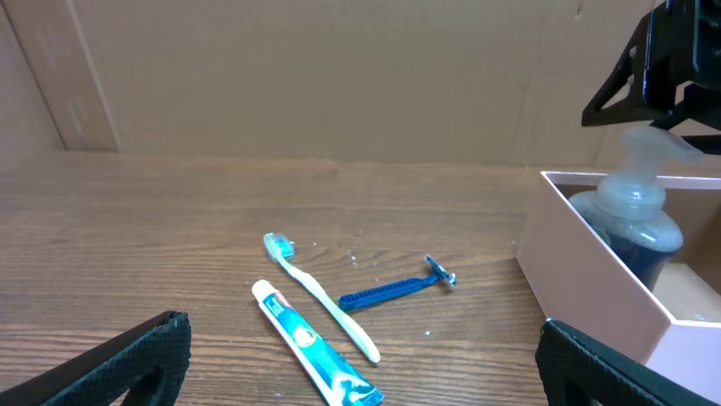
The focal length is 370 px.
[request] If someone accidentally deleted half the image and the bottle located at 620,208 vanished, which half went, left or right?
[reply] Right
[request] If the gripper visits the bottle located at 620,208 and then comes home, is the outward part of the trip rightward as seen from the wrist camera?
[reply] Yes
